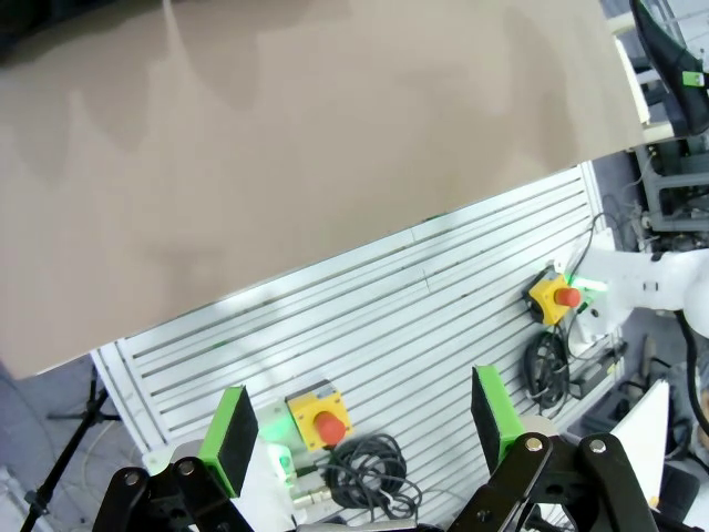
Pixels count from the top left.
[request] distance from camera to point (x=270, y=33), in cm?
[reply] About 41.1 cm.
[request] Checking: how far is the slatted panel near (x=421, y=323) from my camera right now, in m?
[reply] About 0.670 m.
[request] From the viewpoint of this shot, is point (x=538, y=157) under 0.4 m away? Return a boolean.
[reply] False
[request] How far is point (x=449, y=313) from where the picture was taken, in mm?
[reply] About 690 mm.
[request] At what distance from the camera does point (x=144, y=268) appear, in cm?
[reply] About 38.1 cm.
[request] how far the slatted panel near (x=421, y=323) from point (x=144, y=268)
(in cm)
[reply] About 44.9 cm.
